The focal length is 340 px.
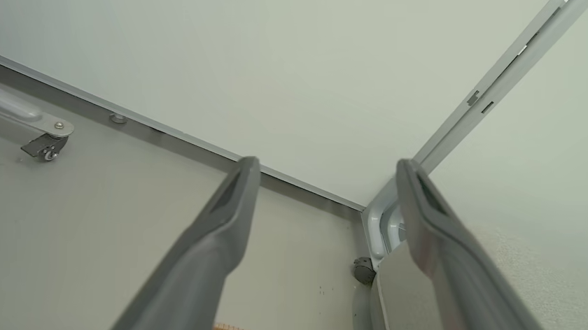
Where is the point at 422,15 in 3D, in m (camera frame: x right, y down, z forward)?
(0.254, -0.296, 0.649)

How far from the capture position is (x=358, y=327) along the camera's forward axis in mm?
750

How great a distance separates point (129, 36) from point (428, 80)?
62.0 centimetres

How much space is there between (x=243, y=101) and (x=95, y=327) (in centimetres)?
48.3

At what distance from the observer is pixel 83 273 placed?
0.573 metres

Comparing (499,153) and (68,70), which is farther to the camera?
(499,153)

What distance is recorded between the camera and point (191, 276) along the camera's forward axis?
0.073 metres

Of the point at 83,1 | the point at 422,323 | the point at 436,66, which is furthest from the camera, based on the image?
the point at 436,66

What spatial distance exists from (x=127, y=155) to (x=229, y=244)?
2.592 ft

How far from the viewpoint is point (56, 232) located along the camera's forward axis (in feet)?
1.962

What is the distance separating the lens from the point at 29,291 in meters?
0.519

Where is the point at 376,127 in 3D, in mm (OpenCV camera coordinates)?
(196, -90, 801)

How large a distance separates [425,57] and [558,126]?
0.418 metres

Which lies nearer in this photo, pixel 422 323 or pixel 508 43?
pixel 422 323

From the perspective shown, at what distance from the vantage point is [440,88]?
74.3 cm

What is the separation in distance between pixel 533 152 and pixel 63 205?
1.061 metres

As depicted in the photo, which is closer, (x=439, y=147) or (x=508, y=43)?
(x=508, y=43)

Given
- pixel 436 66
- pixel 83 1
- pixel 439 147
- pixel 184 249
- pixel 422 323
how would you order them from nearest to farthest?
pixel 184 249 → pixel 422 323 → pixel 83 1 → pixel 436 66 → pixel 439 147

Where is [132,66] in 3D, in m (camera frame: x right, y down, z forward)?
(-0.326, -0.203, 0.708)

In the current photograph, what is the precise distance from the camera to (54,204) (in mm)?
629

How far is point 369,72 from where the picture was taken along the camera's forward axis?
71.9cm

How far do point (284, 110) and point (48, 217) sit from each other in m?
0.480

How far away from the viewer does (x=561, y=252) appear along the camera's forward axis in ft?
3.580
